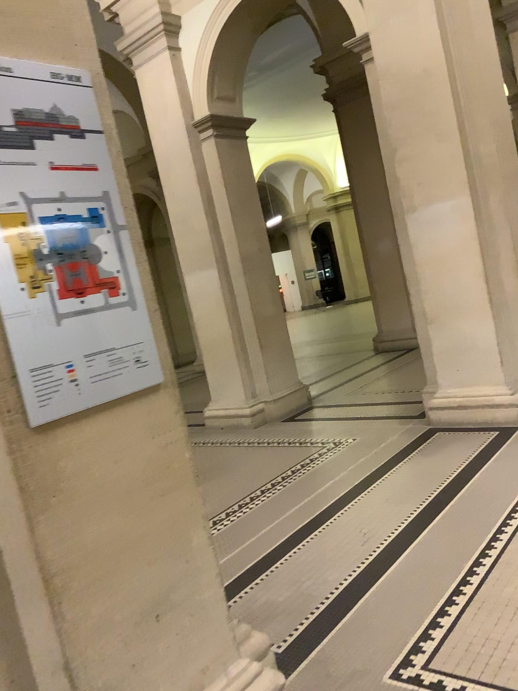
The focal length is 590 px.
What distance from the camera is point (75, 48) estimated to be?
1654mm

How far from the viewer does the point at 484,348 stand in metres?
4.51

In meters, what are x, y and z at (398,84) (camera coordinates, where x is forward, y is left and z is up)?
(4.49, -1.06, 2.00)

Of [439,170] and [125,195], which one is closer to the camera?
[125,195]

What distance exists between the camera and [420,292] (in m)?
4.78

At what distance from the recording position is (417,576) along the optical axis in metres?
2.60

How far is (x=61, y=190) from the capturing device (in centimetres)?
155

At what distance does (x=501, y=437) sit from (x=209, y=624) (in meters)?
3.02

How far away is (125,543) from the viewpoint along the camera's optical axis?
5.26 feet

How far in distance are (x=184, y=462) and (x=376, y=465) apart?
2.63 m

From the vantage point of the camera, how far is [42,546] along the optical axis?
1.42m

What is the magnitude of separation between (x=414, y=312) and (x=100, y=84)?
3622mm

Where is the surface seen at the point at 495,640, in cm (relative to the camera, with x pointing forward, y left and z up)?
(210, -83, -103)

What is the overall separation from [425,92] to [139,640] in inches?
165

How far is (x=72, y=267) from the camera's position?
1556 mm

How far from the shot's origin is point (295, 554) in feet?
10.1

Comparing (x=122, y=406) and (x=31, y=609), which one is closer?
(x=31, y=609)

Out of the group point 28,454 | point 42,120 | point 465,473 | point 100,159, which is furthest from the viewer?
point 465,473

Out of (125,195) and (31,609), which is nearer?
(31,609)

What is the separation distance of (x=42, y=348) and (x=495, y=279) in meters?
3.81

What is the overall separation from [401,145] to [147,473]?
3.77 meters

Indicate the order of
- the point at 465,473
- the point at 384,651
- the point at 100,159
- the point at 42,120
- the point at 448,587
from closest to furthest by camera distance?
the point at 42,120 < the point at 100,159 < the point at 384,651 < the point at 448,587 < the point at 465,473

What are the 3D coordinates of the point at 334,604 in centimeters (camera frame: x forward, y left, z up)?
(253, -32, -110)
